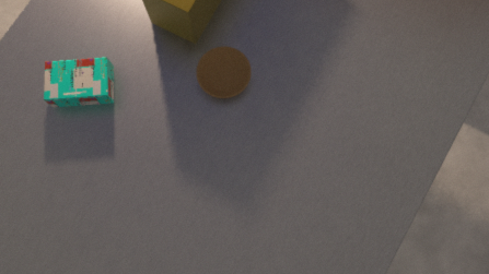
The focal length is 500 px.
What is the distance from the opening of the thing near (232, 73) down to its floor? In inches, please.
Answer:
0.5 inches
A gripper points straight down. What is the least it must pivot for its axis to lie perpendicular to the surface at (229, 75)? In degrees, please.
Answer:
0°
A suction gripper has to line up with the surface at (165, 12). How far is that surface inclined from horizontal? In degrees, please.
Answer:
90°
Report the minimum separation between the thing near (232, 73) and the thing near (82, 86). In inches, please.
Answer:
4.8 inches
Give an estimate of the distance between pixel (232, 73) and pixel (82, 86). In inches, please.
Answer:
8.4 inches
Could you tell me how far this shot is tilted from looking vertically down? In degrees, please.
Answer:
13°
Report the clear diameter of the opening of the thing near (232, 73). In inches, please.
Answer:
2.9 inches
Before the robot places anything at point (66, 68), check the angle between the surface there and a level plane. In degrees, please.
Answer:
0°
